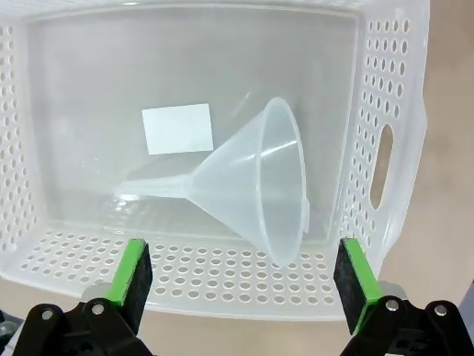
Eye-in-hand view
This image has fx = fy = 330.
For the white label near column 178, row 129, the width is 0.035 m.
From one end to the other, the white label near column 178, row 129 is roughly 0.050 m.
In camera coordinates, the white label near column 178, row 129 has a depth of 0.246 m.
